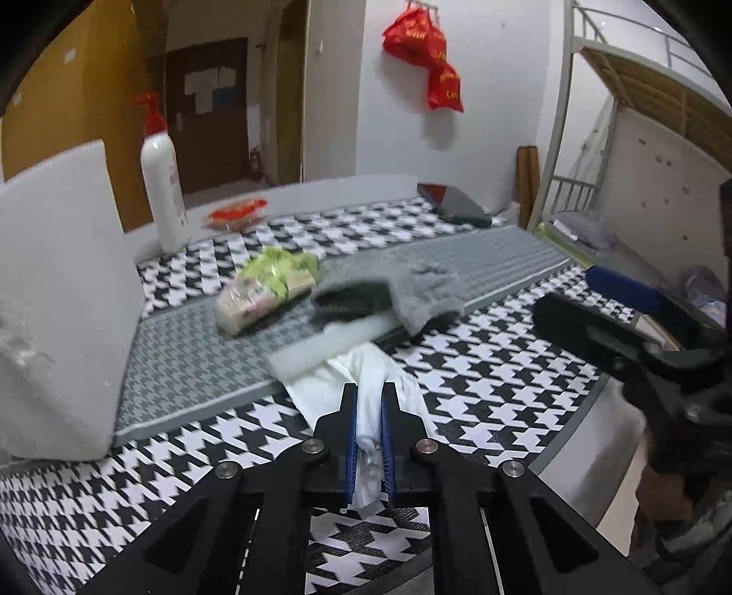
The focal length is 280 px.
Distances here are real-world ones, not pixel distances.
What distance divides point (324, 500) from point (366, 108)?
140.7cm

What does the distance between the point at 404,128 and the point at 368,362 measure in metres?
1.437

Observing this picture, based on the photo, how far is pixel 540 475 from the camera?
0.120 m

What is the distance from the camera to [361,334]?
17.8 cm

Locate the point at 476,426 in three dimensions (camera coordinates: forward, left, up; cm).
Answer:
(14.6, -6.2, -6.2)

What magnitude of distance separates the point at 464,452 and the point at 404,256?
20.0cm

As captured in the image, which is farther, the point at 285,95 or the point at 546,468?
the point at 285,95

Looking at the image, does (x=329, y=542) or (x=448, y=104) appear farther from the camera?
(x=448, y=104)

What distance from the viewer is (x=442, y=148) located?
1.358m

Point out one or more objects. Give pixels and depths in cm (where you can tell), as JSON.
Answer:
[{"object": "white cloth", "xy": [366, 389]}, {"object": "green snack packet", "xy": [269, 282], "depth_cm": 19.2}, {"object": "white foam strip", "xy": [330, 350], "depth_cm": 16.9}, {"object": "grey knitted sock", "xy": [403, 286], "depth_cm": 18.2}]

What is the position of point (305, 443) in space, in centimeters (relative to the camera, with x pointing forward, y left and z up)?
(8.2, 2.0, -3.9)

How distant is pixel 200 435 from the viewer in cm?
13.0

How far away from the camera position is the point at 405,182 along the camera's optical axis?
0.502m

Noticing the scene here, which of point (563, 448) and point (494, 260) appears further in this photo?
point (494, 260)

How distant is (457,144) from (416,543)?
1.786m

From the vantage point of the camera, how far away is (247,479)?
6.7 cm

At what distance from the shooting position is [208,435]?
0.429 ft

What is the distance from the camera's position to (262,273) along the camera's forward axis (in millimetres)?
197
